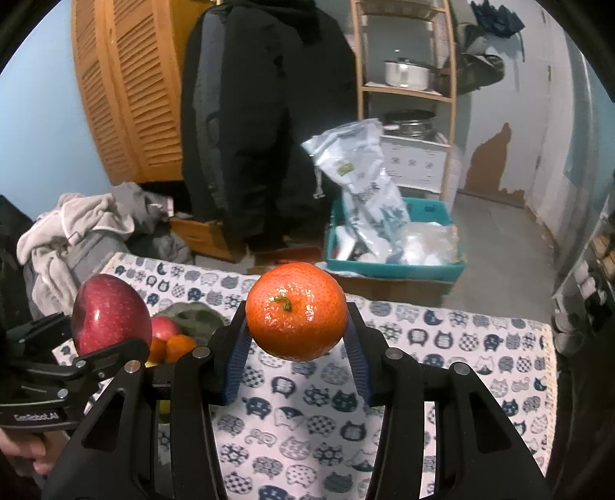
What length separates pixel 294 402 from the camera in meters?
0.300

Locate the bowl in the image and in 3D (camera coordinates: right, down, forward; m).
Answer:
(194, 315), at (-0.214, 0.139, 0.448)

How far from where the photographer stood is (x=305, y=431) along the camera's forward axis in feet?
0.878

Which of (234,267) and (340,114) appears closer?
(340,114)

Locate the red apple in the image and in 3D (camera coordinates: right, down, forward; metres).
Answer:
(109, 314), at (-0.113, 0.039, 0.107)

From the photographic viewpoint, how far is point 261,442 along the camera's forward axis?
0.822 feet

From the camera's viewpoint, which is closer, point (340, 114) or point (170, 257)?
point (340, 114)

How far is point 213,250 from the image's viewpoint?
101.0 cm

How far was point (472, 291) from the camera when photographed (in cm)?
78.9

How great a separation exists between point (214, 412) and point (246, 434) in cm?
5.9

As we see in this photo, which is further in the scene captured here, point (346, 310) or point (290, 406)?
point (290, 406)

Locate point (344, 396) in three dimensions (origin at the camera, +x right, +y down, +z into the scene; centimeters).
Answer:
(7.1, 22.4, 30.6)

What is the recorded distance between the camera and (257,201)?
2.072 ft

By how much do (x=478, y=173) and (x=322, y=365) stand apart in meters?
1.605

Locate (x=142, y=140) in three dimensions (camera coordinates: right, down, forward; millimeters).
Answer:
(-617, -431, 724)

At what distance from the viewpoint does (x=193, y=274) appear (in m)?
0.505

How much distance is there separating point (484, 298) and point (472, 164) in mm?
949

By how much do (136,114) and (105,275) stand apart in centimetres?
88.1

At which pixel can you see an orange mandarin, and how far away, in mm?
(296, 310), 88 mm

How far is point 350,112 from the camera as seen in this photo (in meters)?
0.603

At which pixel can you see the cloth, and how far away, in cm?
(441, 346), 32.6 cm
